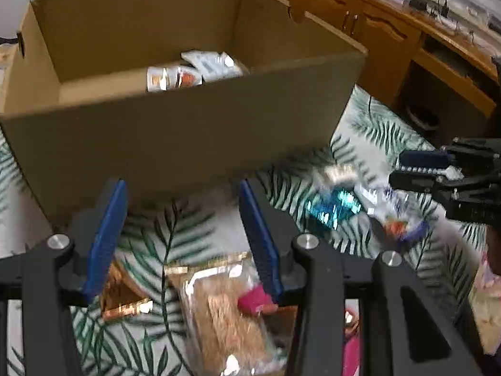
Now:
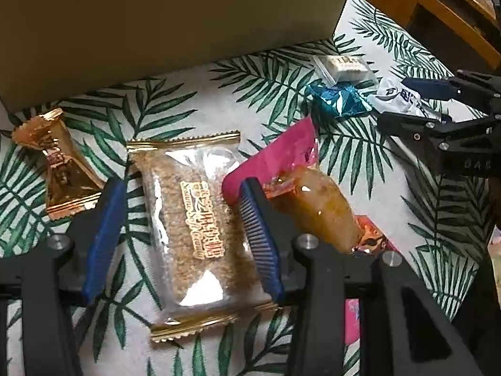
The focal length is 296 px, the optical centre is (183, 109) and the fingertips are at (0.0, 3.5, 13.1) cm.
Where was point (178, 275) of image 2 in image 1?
[208, 360]
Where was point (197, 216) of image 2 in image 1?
[220, 321]
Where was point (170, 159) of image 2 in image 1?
[198, 279]
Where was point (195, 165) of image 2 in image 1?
[218, 281]
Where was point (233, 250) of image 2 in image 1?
[246, 341]
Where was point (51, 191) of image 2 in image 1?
[105, 302]
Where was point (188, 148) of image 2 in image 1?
[212, 268]
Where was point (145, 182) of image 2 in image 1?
[179, 294]
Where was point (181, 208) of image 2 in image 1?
[208, 315]
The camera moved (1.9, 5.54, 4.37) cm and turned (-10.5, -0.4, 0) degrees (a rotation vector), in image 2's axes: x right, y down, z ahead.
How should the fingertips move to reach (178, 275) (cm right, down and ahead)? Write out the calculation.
In image 1: (208, 360)
Lens distortion: too large to triangulate
Depth by eye: about 11.2 cm
Right of the camera: about -0.2 cm
Down from the camera: about 7.1 cm
Offset = (right, down, depth) - fingertips = (-0.2, 7.1, 11.2) - (0.0, 3.5, 13.1) = (-0.2, 3.6, -1.9) cm
Would the fingertips close on that exact spot? no
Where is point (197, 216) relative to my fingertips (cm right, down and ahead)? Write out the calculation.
In image 1: (220, 321)
Lens distortion: too large to triangulate
Depth by eye: about 13.1 cm
Right of the camera: about 0.6 cm
Down from the camera: about 5.0 cm
Offset = (right, down, depth) - fingertips = (0.6, 5.0, 13.1) - (0.0, 3.5, 13.1) = (0.6, 1.5, 0.0) cm
Would the fingertips close on that exact spot? maybe
